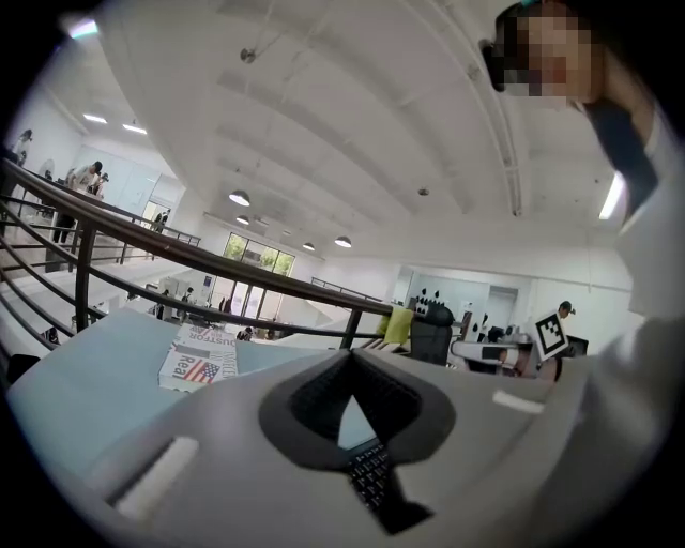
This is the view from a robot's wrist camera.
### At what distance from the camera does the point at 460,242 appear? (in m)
Around 3.374 metres.

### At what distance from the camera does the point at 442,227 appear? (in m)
Around 3.715 metres.

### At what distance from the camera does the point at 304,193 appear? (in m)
Around 4.316 metres.

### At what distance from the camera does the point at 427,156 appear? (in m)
Around 2.295 metres.

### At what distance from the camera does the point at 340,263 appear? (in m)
Around 6.285 metres.

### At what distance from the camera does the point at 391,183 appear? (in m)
Around 3.275 metres.

